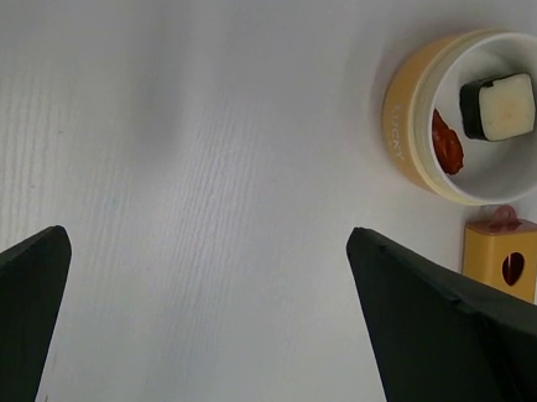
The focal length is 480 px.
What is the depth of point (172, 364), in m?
0.35
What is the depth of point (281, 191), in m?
0.34
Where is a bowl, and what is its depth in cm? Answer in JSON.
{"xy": [501, 170], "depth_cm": 34.3}
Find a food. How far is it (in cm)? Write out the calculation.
Position in the image: (498, 104)
Endpoints: (461, 114), (533, 102)
Apparent size = √((533 - 461)² + (114 - 102)²) = 73 px
Real size ≈ 4.7 cm
Depth = focal length × real size / apparent size = 480 × 4.7 / 73 = 30.9 cm
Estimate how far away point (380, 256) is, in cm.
12.6
